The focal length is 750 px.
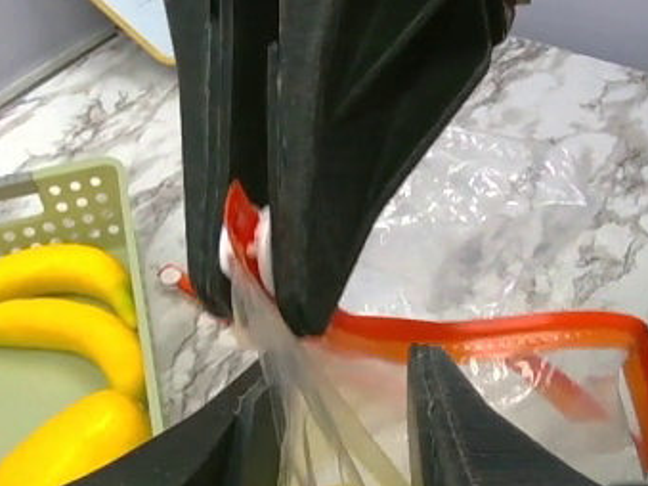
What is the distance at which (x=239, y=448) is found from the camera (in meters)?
0.096

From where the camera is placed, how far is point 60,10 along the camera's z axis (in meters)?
0.844

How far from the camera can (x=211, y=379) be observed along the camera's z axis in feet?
1.707

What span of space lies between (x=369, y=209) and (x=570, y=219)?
0.500m

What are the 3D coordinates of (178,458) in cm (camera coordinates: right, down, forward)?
(-1.7, 2.5, 8.9)

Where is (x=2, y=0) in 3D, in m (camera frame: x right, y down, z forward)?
(-0.321, -0.242, 0.786)

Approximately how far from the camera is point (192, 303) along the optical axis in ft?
1.870

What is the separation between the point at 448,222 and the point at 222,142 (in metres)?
0.496

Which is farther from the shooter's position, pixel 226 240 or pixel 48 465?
pixel 48 465

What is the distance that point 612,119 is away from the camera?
691 millimetres

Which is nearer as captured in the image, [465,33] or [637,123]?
[465,33]

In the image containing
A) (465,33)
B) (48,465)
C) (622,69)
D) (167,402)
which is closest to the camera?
(465,33)

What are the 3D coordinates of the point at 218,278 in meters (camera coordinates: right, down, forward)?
(-0.018, 0.006, 0.132)

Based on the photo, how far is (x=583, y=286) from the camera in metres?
0.551

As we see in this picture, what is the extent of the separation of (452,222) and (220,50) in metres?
0.498

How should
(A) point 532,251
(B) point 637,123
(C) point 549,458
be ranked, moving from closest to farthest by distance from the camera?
(C) point 549,458, (A) point 532,251, (B) point 637,123

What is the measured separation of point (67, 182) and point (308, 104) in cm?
48.1

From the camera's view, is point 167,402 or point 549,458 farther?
point 167,402

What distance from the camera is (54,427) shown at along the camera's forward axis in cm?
43.5

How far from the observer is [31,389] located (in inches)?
20.52

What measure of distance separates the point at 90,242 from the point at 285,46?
0.509 meters

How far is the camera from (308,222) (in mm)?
123
